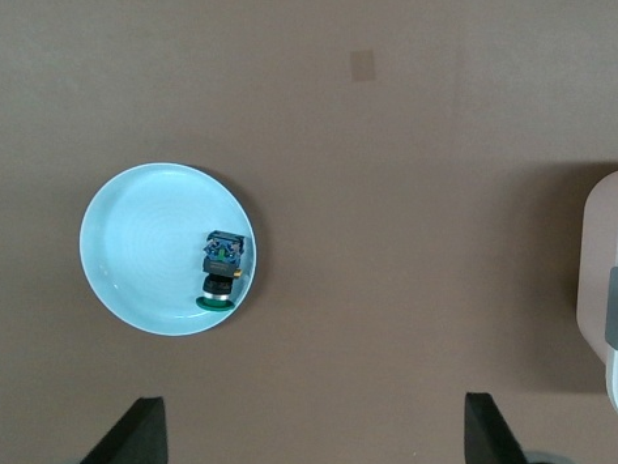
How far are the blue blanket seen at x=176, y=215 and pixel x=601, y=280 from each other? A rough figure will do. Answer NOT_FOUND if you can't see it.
NOT_FOUND

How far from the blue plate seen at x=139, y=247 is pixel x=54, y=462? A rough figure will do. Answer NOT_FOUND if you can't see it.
29 centimeters

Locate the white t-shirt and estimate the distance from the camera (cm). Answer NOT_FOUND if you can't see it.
NOT_FOUND

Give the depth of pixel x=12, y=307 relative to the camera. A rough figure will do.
59 centimeters

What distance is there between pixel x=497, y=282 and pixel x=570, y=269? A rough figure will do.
8 centimeters

